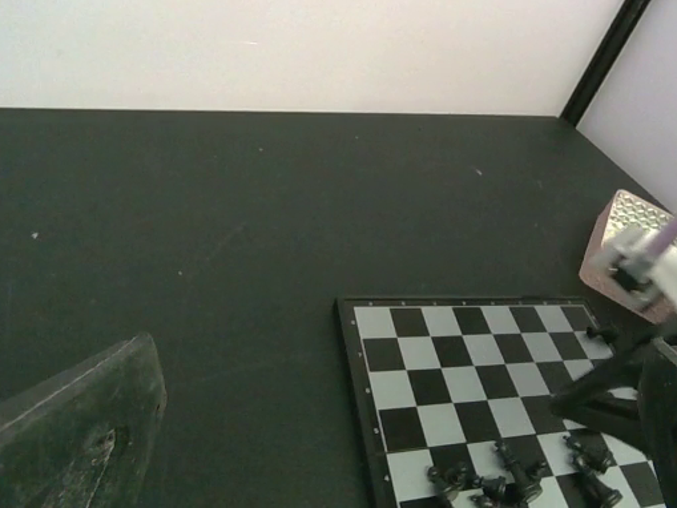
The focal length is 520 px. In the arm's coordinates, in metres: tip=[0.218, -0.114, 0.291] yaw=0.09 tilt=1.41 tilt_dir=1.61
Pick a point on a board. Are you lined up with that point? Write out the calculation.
Board: at (455, 375)
Where the gripper would land if lowered straight down: below the picture
Error right in the picture: about 0.128 m
Error up in the picture: about 0.207 m
Picture right, in the arm's axes = (cos(yaw), sin(yaw)) = (cos(0.09), sin(0.09)) = (0.996, 0.090)
Picture up, in the arm's axes = (-sin(yaw), cos(yaw)) = (-0.090, 0.996)
Move = error right * picture right + error up * picture up = 0.128 * (0.996, 0.090) + 0.207 * (-0.090, 0.996) = (0.109, 0.218) m
Target = tip + move = (0.218, -0.114) + (0.109, 0.218) = (0.327, 0.104) m
Length of the move = sqrt(0.109^2 + 0.218^2) = 0.244 m
Lined up (within 0.02 m)? 0.244 >= 0.02, so no
